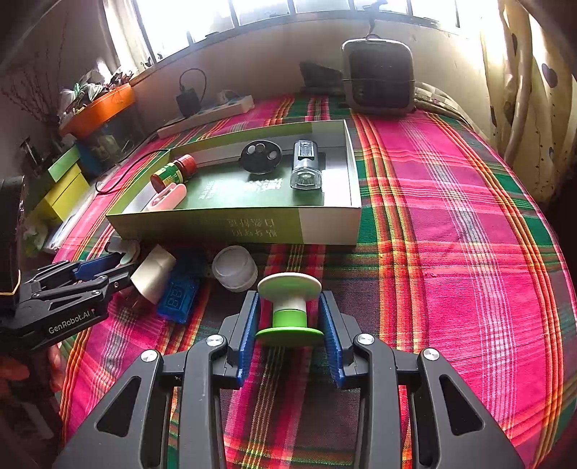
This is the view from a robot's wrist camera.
[INFO] shallower of the point at (115, 263) and the point at (411, 236): The point at (411, 236)
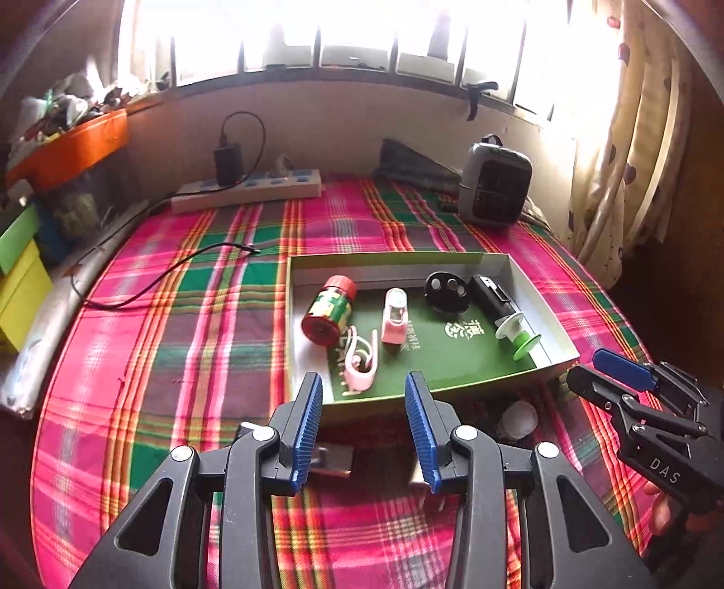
[INFO] shallower of the point at (348, 397) and the point at (288, 133): The point at (348, 397)
